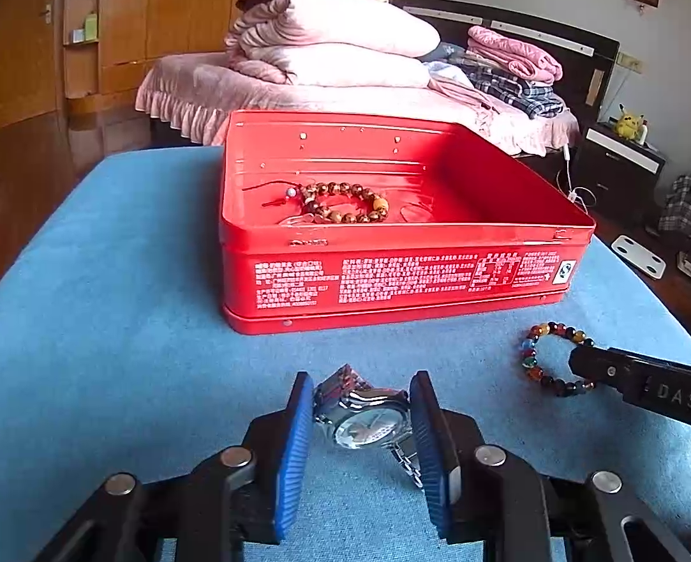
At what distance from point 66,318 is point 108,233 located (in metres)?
0.100

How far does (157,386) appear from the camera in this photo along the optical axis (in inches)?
6.78

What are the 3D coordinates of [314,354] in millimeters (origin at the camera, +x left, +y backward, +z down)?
(16, -204, 39)

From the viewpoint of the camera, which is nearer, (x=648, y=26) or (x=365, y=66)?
(x=365, y=66)

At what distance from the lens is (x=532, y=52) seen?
4.585ft

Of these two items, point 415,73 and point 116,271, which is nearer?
point 116,271

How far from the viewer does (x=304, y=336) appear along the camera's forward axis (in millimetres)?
213

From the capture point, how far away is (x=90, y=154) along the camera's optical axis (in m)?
1.854

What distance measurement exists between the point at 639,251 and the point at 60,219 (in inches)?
83.11

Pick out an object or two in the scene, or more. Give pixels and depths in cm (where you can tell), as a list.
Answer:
- open red tin [401, 280]: 21.0 cm
- silver watch [369, 418]: 11.9 cm
- brown bead bracelet [343, 204]
- blue-covered table [107, 325]: 19.8 cm

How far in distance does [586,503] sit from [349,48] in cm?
127.5

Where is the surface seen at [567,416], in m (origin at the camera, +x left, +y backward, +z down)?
(-0.121, -0.182, 0.075)

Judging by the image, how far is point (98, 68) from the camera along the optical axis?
2.307m

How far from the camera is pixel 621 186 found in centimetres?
168.9

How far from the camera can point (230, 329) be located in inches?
8.26

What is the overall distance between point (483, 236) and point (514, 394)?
0.088m

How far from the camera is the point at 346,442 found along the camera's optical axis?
120 mm

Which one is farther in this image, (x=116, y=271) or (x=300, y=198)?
(x=300, y=198)
